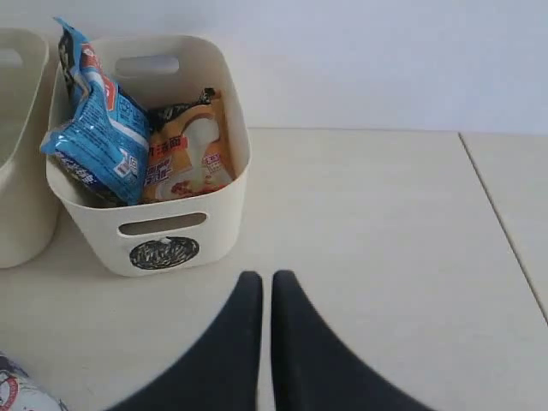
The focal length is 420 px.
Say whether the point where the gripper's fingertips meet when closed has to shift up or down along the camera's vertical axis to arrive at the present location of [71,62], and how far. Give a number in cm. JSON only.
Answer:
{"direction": "up", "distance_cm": 14.8}

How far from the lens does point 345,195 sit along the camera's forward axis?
0.554m

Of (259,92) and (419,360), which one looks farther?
(259,92)

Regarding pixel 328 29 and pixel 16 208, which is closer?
pixel 16 208

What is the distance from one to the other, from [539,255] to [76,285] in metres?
0.535

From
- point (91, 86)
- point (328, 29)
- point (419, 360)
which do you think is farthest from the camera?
point (328, 29)

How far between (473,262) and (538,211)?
0.137 meters

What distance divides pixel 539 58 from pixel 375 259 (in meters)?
0.329

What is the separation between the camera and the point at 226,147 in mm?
477

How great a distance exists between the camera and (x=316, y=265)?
0.488 metres

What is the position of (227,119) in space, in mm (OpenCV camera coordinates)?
(-52, -78, 485)

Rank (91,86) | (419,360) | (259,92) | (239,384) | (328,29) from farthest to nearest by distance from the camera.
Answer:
(259,92) → (328,29) → (419,360) → (91,86) → (239,384)

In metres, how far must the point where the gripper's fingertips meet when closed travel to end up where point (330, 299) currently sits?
0.360

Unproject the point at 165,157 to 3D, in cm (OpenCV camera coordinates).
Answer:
(-12.3, -3.4, 48.7)

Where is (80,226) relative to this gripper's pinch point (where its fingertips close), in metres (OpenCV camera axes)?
(-0.168, 0.002, 0.252)

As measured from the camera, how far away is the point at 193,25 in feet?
1.601

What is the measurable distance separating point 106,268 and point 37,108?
0.180m

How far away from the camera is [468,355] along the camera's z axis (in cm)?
43.5

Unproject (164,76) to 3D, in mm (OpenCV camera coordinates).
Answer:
(-136, -140, 535)

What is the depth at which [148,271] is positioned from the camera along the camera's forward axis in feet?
1.468

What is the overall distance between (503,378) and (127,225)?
1.307 ft

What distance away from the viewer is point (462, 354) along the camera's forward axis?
436 millimetres

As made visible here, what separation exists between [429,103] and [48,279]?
52.3cm

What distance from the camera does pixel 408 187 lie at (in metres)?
0.570

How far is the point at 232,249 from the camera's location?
1.614ft

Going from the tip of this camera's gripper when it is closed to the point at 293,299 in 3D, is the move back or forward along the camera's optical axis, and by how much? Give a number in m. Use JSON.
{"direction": "back", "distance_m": 0.022}

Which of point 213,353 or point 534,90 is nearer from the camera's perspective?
point 213,353
